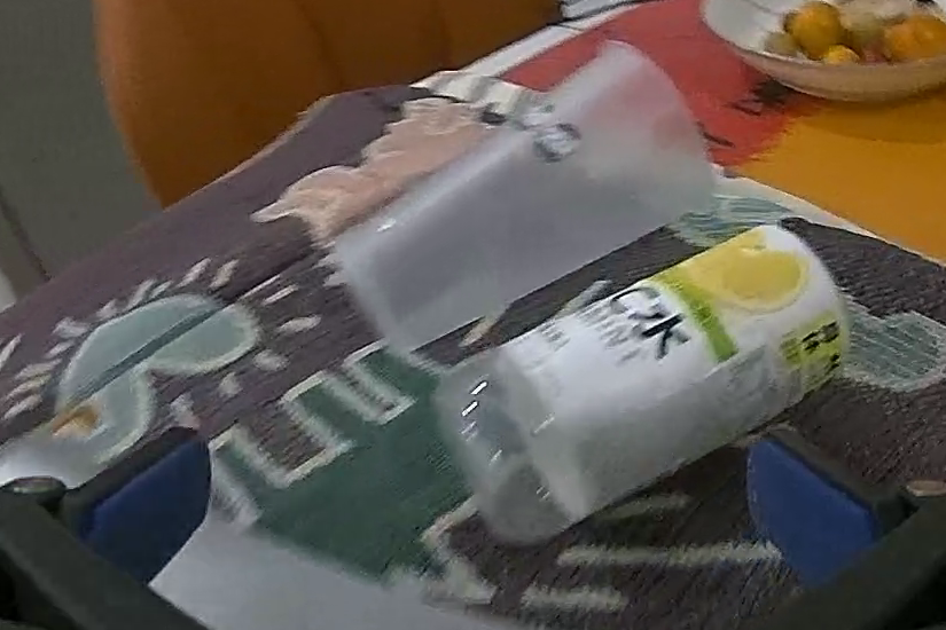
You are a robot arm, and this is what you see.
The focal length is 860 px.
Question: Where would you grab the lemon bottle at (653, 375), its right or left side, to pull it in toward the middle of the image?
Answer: Left

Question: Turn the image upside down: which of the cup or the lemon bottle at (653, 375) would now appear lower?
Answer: The cup

